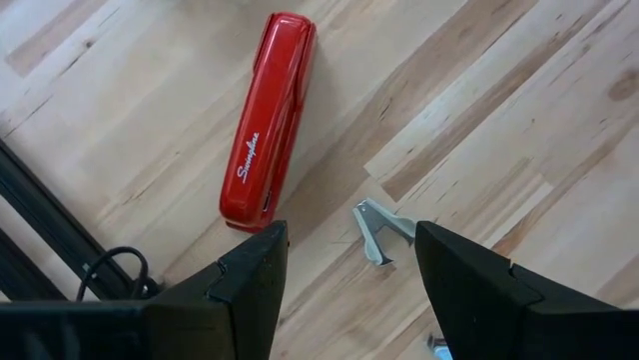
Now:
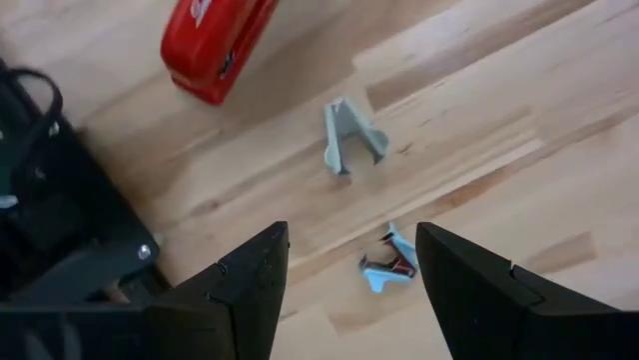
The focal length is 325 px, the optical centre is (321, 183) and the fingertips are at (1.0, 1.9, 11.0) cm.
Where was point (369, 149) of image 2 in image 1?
[401, 234]
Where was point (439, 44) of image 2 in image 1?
[431, 133]
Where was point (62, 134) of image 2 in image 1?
[149, 292]
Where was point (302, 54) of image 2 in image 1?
[323, 173]
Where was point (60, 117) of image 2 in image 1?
[147, 279]
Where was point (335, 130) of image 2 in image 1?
[367, 227]
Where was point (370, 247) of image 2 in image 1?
[431, 326]
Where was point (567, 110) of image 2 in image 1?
[562, 151]
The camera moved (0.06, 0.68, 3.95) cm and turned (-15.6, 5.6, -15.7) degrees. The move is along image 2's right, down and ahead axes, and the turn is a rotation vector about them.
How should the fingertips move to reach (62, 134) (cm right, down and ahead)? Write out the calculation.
Same point in image 1: (149, 292)
Lens distortion: small
Corrected for the turn = (149, 292) rotated by (15.6, -5.6, 15.7) degrees = (101, 149)
Parallax in x = 101 - 62 = 39 px
Pixels from centre = 101 - 321 = -220 px
Depth = (focal length * move right - pixels from centre * move ahead) / parallax = (325 * 0.06 - (-220) * 3.95) / 39 = (19.5 - (-869)) / 39 = 888.5 / 39 = 22.8 cm
Right of the camera ≈ -18.5 cm
Down from the camera ≈ -3.5 cm
Offset = (right, down, depth) - fingertips = (-18.5, -3.5, 22.8) - (1.0, 1.9, 11.0) = (-19.5, -5.4, 11.8) cm
Is that point where the fingertips would close? no
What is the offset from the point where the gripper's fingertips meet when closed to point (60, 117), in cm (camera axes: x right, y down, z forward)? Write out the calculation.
Same point in image 1: (147, 279)
Lens distortion: small
Corrected for the turn = (147, 279) rotated by (15.6, -5.6, 15.7) degrees = (100, 136)
Parallax in x = 100 - 60 = 40 px
Pixels from centre = 100 - 321 = -221 px
Depth = (focal length * move right - pixels from centre * move ahead) / parallax = (325 * 0.06 - (-221) * 3.95) / 40 = (19.5 - (-872.95)) / 40 = 892.45 / 40 = 22.3 cm
Right of the camera ≈ -18.2 cm
Down from the camera ≈ -4.6 cm
Offset = (right, down, depth) - fingertips = (-18.2, -4.6, 22.3) - (1.0, 1.9, 11.0) = (-19.2, -6.5, 11.3) cm
Is that point where the fingertips would close? no
